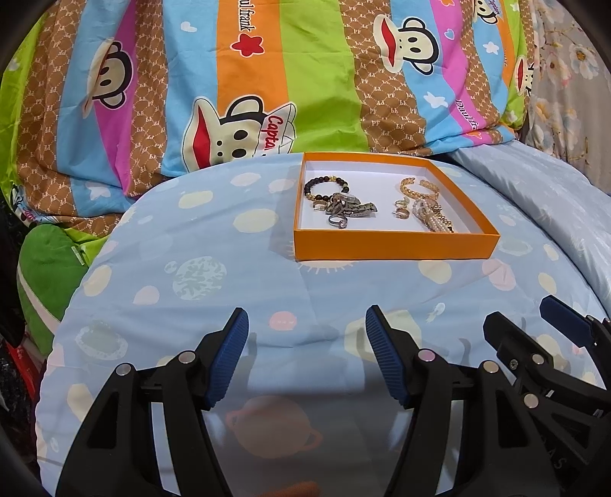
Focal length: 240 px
1. how far apart the point at (104, 268) and the blue planet-print quilt at (191, 275)
[1] 129 millimeters
[2] 79 millimeters
1
2. Let me know the depth of the blue planet-print quilt at (191, 275).
[1] 100 millimeters
[2] 190 millimeters
2
3. What's nearer the camera in this picture, the orange box at (393, 243) or the striped monkey-print blanket at (248, 77)?
[1] the orange box
[2] the striped monkey-print blanket
1
4. Can you tell me which is farther away, the point at (332, 298) or the silver watch at (349, 207)?
[1] the point at (332, 298)
[2] the silver watch at (349, 207)
2
